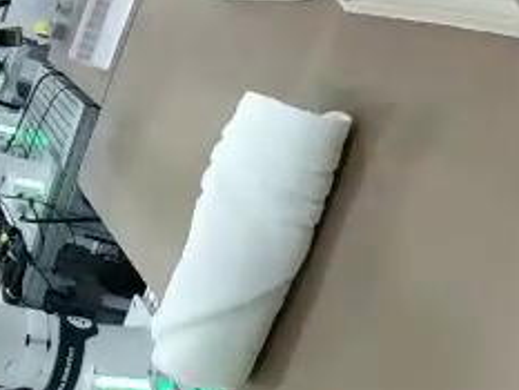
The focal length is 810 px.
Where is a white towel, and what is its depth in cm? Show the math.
Position in the image: (275, 157)
Edge pixels: (197, 383), (293, 108)
Size in pixels = √((293 − 197)² + (383 − 108)²) = 291 px
Real size ≈ 20.0 cm
Distance from the camera = focal length × real size ÷ size in pixels = 810 × 20.0 ÷ 291 = 55.7 cm
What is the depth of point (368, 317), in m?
0.496
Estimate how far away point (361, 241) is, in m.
0.522
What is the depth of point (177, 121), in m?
0.882
